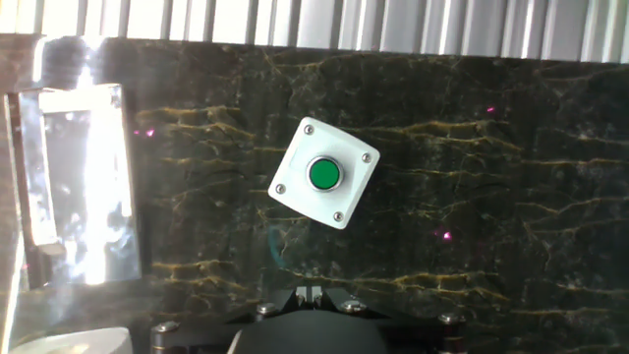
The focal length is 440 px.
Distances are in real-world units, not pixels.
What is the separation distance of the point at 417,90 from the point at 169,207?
260 millimetres

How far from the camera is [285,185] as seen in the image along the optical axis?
0.353m

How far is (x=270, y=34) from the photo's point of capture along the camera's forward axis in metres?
0.419

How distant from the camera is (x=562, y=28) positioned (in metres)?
0.427

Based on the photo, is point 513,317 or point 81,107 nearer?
point 81,107

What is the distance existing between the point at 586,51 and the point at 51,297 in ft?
1.841

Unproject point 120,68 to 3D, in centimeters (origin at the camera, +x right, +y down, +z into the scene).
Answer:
(-18.3, -9.7, 41.4)

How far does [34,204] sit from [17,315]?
15.5cm

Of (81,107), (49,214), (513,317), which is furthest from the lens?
(513,317)

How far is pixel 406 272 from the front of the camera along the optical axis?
43.1 cm

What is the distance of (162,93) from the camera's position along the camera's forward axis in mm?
416

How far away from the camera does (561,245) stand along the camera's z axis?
43.4 centimetres

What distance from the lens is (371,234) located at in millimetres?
429

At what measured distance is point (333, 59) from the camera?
0.420 meters

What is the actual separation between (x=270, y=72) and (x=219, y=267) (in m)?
0.192

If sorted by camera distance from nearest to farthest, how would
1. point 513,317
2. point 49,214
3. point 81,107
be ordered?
point 49,214
point 81,107
point 513,317

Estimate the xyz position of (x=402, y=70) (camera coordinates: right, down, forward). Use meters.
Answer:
(0.081, -0.098, 0.423)

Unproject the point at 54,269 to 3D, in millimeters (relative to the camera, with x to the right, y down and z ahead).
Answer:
(-247, 91, 419)

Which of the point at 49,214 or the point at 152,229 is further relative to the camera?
the point at 152,229

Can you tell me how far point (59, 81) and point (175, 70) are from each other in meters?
0.106

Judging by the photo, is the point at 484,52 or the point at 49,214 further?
the point at 484,52

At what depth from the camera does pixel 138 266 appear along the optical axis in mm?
419

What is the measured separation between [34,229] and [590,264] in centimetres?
49.4
